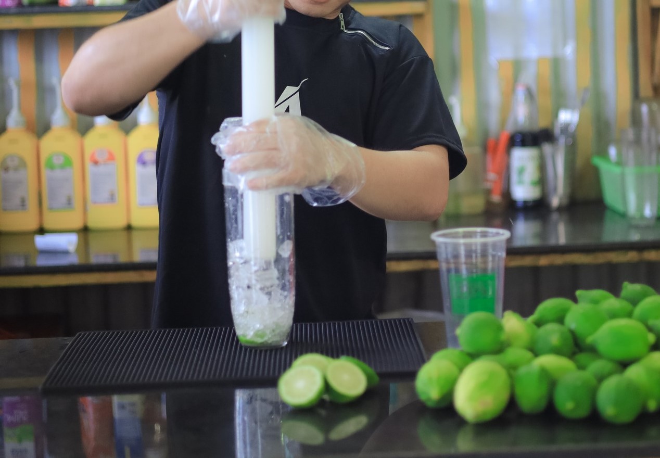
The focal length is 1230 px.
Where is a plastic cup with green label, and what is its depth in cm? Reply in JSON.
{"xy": [470, 272], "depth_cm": 142.6}
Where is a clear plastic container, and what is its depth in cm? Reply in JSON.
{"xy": [260, 264], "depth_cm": 145.7}
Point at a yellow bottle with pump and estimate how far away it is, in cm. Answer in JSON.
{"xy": [61, 172], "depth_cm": 280.5}
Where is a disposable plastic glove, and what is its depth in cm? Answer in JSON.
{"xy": [292, 157], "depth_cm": 142.2}
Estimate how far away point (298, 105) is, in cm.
174.6
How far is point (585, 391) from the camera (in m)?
1.214
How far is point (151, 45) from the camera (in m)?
1.533
